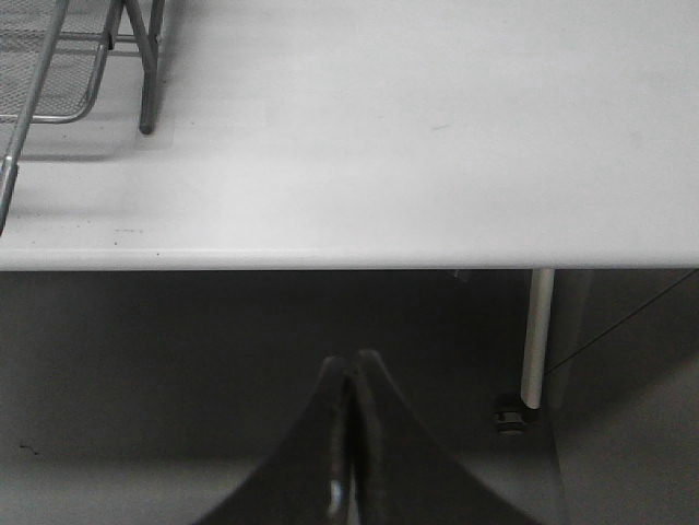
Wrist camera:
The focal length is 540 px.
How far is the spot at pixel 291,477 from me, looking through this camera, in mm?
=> 70
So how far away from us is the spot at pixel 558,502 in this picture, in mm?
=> 998
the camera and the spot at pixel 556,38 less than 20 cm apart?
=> No
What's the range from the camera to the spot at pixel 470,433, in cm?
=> 105.9
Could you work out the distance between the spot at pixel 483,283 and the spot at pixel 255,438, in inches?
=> 22.9
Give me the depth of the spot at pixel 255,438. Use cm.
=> 104.0
